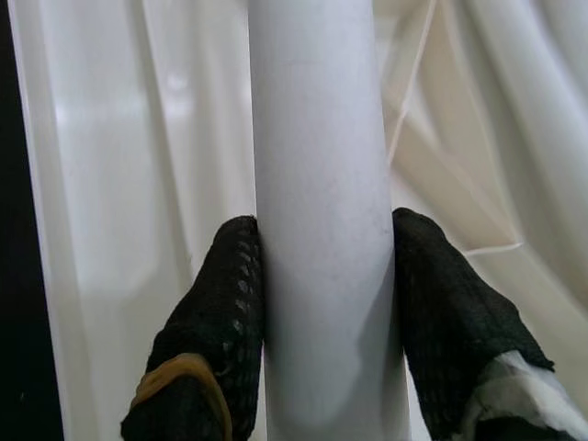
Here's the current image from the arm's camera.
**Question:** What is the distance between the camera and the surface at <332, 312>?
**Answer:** Roughly 7.3 cm

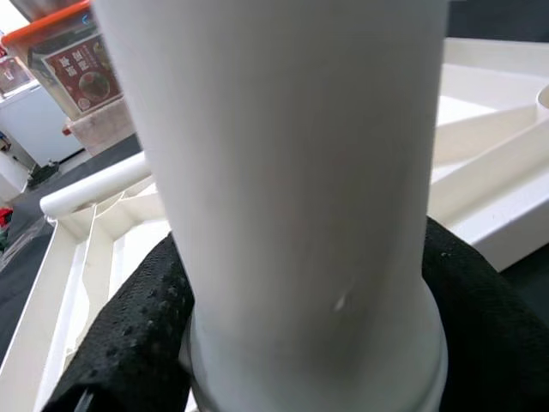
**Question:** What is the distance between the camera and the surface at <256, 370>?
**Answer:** Roughly 6.2 cm

